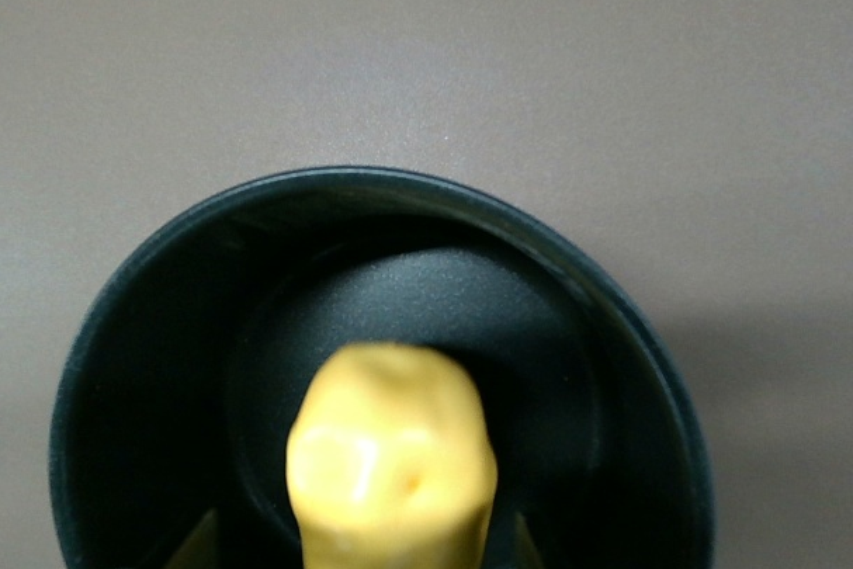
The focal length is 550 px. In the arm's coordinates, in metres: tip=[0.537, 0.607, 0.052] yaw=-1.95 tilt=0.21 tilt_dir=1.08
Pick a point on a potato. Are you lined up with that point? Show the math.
Potato: at (391, 481)
Going straight down, the gripper lands at: (371, 527)
Gap right in the image ≈ 0.010 m
Gap up in the image ≈ 0.022 m
Image right, in the arm's axes = (cos(yaw), sin(yaw)) = (cos(-1.95), sin(-1.95)) = (-0.370, -0.929)
Image up, in the arm's axes = (-sin(yaw), cos(yaw)) = (0.929, -0.370)
Move = gap right × image right + gap up × image up = 0.010 × (-0.370, -0.929) + 0.022 × (0.929, -0.370) = (0.017, -0.017) m
New position = tip + move = (0.537, 0.607) + (0.017, -0.017) = (0.554, 0.590) m
Length of the move = √(0.017² + (-0.017)²) = 0.024 m
Lined up (within 0.02 m)? 0.024 ≥ 0.02, so no
